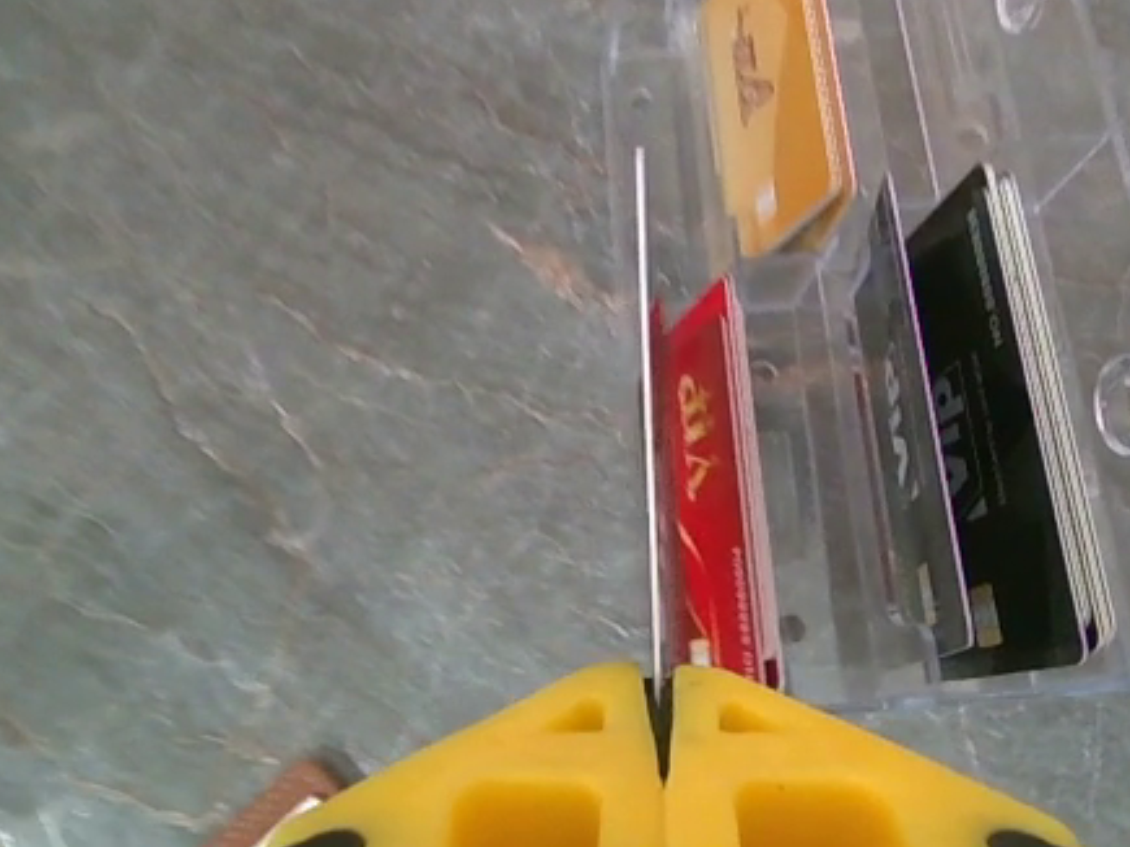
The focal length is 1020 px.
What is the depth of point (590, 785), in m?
0.069
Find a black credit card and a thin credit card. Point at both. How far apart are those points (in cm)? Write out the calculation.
Black credit card: at (1032, 630), depth: about 17.1 cm
Thin credit card: at (767, 40), depth: about 24.9 cm
Difference across the image: about 12.8 cm
Depth difference = 24.9 - 17.1 = 7.8 cm
Distance = sqrt(difference across the image^2 + depth difference^2) = sqrt(12.8^2 + 7.8^2) = 15.0 cm
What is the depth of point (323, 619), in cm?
25.9
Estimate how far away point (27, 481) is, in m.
0.274
